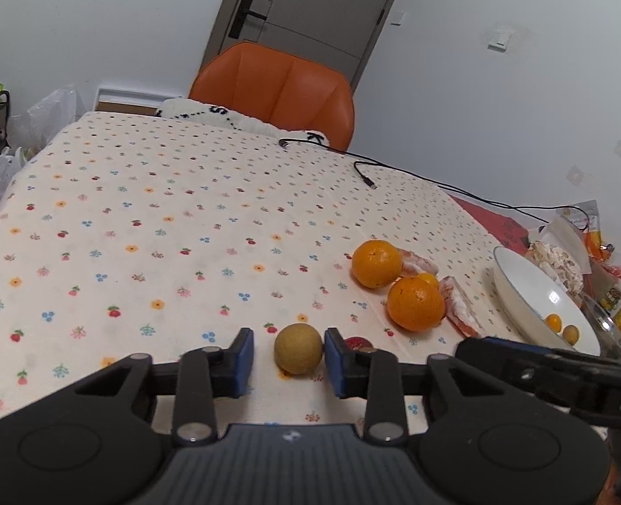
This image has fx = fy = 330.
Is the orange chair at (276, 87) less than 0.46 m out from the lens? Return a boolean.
False
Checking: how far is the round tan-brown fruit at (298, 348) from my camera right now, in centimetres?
Roughly 15.5 cm from the viewpoint.
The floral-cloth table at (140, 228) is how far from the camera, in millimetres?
I'd estimate 208 mm.
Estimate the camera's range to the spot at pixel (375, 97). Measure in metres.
I'd estimate 1.611 m.
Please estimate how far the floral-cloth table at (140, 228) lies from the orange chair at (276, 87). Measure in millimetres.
About 822 mm.
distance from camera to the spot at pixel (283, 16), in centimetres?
Roughly 134.4 cm from the viewpoint.
